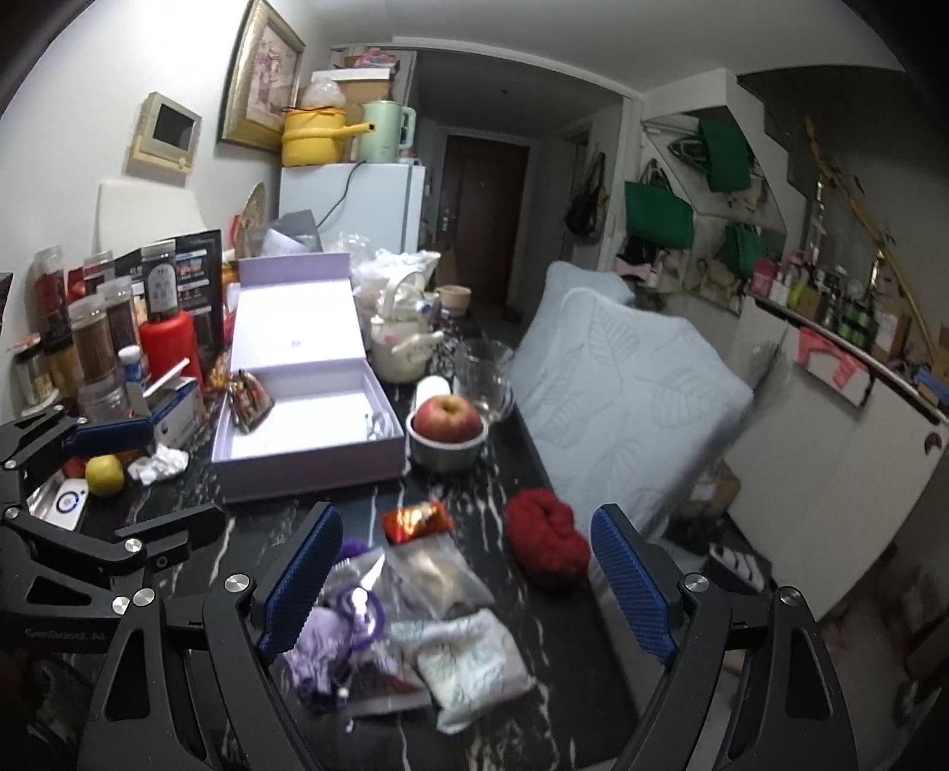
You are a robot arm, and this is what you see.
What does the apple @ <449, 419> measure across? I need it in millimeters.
around 76 millimeters
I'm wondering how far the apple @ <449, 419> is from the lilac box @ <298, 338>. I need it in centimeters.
around 31.7 centimeters
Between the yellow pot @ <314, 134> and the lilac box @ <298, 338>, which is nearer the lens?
the lilac box
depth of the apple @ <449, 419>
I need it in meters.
around 0.400 meters
